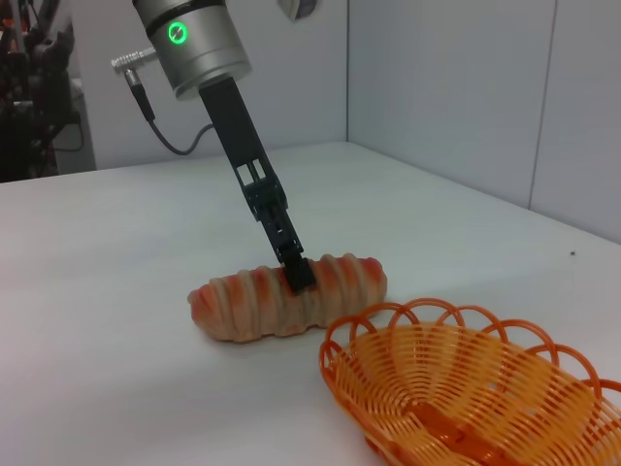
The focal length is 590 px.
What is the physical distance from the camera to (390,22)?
0.855m

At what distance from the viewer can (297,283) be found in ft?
1.331

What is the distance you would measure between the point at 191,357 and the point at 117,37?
0.601 meters

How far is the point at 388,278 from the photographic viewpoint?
50.7 centimetres

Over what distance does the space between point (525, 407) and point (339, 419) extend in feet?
0.330

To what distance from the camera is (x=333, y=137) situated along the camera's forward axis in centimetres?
101.8

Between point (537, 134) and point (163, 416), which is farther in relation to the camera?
point (537, 134)

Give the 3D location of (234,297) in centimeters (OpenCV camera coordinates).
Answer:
(-5.6, 4.3, 40.0)

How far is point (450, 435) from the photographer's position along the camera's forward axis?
30.9cm

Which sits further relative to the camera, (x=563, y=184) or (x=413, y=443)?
(x=563, y=184)

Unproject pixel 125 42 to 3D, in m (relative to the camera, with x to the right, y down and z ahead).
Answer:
(-0.272, -0.273, 0.843)

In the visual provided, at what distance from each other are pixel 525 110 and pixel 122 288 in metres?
0.461

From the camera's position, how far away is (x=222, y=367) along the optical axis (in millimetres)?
387

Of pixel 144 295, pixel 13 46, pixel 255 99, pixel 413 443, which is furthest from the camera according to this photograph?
pixel 13 46

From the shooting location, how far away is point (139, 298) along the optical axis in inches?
18.94

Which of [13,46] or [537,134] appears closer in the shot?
[537,134]

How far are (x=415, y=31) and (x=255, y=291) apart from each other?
1.775ft

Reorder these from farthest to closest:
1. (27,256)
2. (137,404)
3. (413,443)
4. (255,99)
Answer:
(255,99) > (27,256) > (137,404) > (413,443)

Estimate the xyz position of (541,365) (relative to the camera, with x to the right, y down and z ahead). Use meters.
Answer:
(0.120, 0.070, 0.317)

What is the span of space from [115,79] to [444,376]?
69.8cm

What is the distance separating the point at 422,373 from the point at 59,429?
0.209 metres

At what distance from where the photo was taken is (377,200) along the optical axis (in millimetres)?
713

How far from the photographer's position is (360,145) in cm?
99.5
